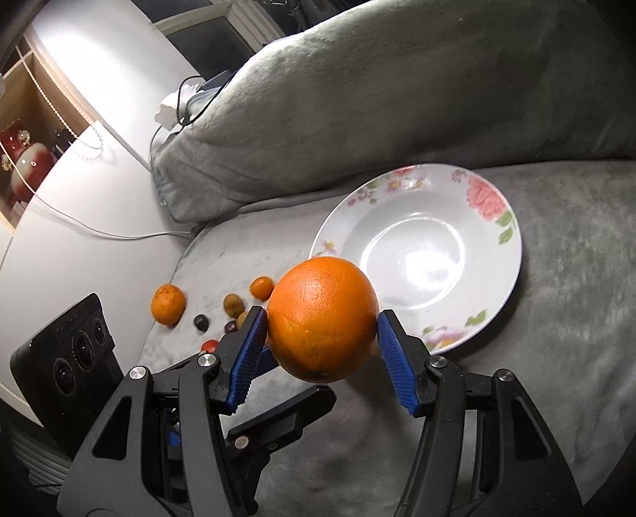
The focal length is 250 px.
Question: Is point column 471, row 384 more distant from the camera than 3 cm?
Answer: Yes.

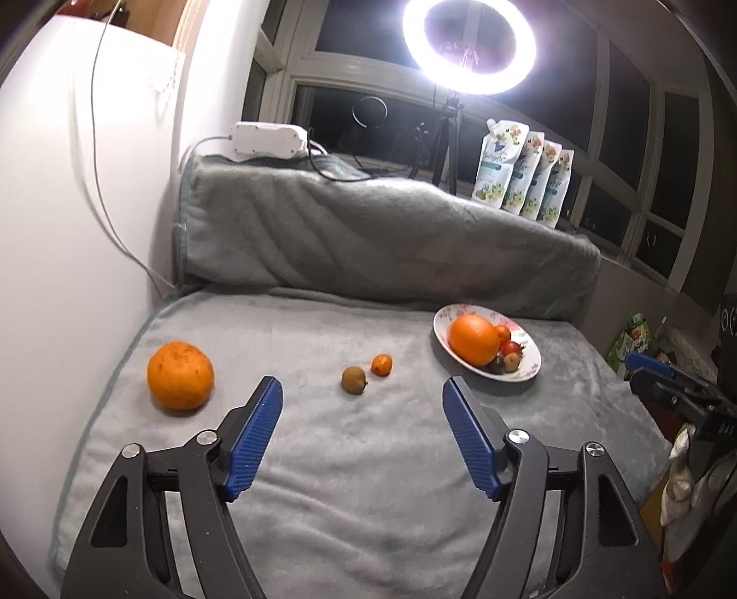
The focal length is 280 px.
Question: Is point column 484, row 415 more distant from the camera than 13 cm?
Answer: No.

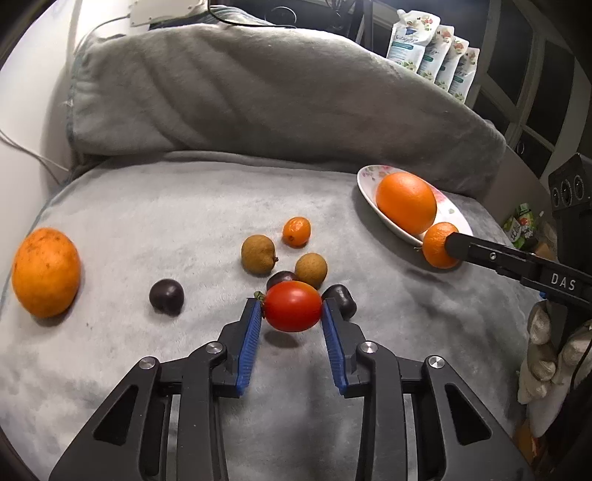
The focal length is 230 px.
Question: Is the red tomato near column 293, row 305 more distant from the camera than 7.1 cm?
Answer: Yes.

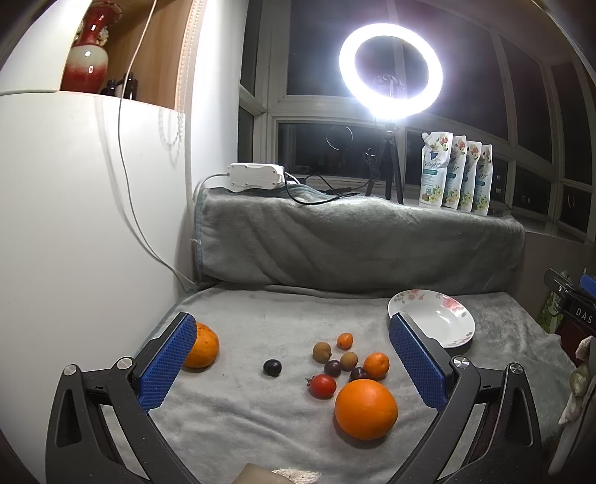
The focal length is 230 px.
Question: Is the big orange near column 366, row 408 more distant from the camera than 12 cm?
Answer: Yes.

